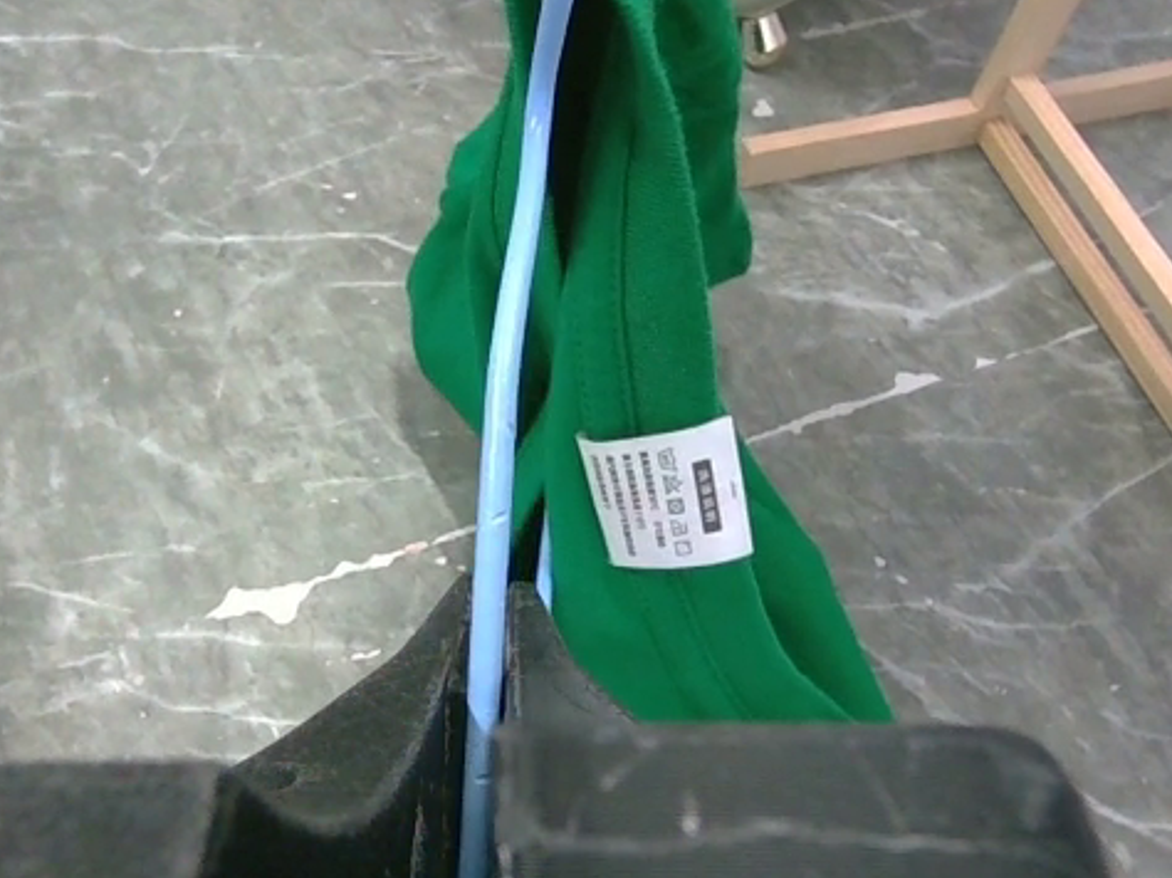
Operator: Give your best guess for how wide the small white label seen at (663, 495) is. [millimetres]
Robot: 30 millimetres
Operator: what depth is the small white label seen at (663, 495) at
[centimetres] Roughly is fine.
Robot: 20 centimetres
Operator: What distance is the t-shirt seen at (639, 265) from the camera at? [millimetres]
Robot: 171 millimetres
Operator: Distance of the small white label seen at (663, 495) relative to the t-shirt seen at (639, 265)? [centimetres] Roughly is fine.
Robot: 5 centimetres
